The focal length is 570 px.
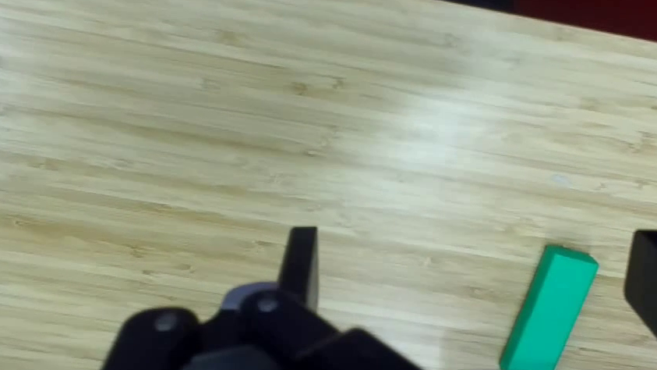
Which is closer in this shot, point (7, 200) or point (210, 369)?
point (210, 369)

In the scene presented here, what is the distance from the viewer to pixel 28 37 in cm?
32.4

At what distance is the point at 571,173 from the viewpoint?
333 millimetres

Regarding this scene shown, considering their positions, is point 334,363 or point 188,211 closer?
point 334,363

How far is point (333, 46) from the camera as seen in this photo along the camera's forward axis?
1.043ft

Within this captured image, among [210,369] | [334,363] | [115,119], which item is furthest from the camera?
[115,119]

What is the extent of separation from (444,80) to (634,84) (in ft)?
0.363

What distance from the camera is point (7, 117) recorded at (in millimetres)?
337

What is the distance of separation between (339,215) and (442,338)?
0.107m

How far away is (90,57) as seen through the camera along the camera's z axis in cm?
32.5

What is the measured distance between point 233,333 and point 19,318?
31.9 cm

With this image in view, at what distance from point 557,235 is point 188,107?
0.233 meters

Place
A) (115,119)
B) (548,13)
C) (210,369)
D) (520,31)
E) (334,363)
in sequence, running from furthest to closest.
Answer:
1. (548,13)
2. (115,119)
3. (520,31)
4. (210,369)
5. (334,363)

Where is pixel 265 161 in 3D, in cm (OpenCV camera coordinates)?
(-3.6, -1.3, 33.8)

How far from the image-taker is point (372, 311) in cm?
36.3

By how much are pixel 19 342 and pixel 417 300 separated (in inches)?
10.02

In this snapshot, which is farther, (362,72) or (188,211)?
(188,211)

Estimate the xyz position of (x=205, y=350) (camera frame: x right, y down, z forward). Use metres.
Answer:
(-0.023, 0.031, 0.111)

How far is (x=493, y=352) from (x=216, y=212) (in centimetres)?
19.9

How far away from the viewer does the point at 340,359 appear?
9.2 centimetres

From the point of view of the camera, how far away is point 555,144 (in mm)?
329

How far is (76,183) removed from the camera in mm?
346

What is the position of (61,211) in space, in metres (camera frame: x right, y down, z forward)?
(-0.157, 0.015, 0.352)
